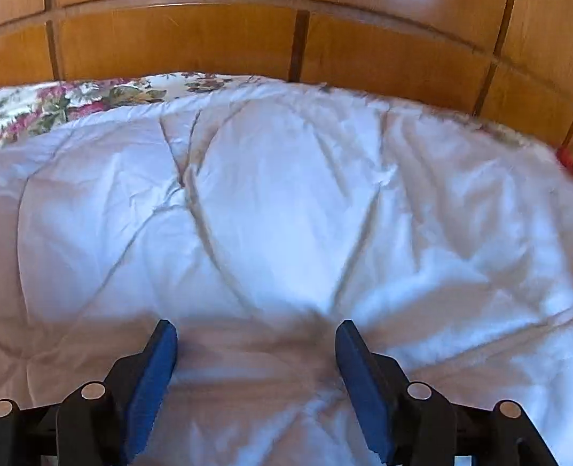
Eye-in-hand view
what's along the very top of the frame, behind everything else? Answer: A brown, wood-looking panel with dark vertical seams runs along the top.
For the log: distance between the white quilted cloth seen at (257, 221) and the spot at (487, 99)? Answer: About 67.1 centimeters.
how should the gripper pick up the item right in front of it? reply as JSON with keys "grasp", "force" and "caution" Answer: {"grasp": "pinch a raised fold between the two fingers", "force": "gentle but firm enough that the slick fabric doesn't slip", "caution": "lift slowly and avoid snagging the stitching"}
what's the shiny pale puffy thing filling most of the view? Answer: white quilted padded fabric
